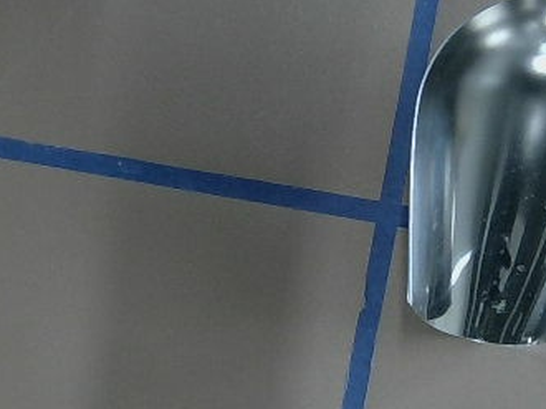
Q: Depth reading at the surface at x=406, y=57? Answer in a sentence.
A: It's about 13.7 inches away.
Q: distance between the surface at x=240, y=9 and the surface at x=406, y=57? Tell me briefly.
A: About 3.1 inches apart.
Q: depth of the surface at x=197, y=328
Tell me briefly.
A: Depth: 14.1 inches.
